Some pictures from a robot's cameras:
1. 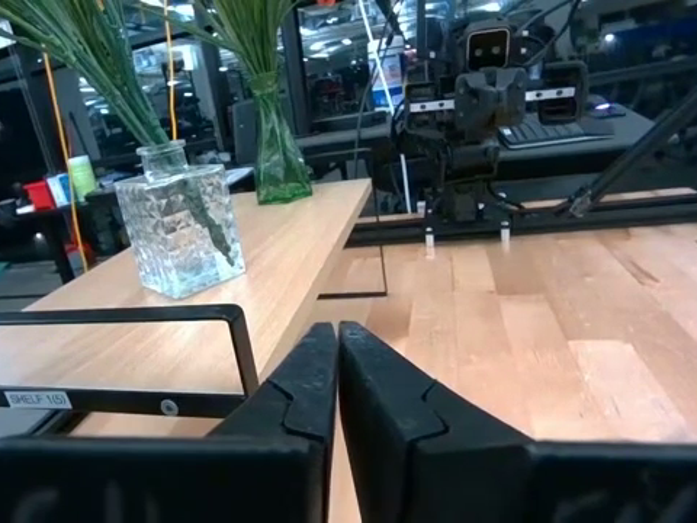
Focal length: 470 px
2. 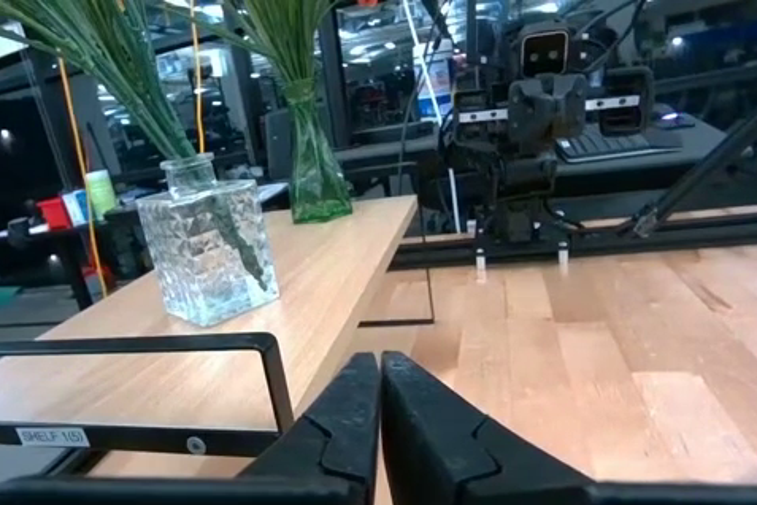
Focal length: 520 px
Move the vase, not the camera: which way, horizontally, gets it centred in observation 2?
Right
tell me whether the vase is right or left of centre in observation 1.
Left
